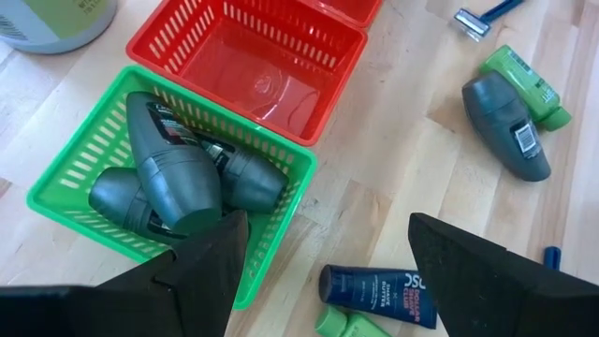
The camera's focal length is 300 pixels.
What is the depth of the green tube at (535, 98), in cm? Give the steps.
Physical size ≈ 9.8 cm
Edge pixels: (490, 56), (564, 126)
Apparent size = sqrt((564 - 490)^2 + (126 - 56)^2) = 102 px
Distance = focal length * physical size / apparent size = 300 * 9.8 / 102 = 28.8 cm
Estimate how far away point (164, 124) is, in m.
0.193
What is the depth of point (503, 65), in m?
0.298
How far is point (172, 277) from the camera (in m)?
0.061
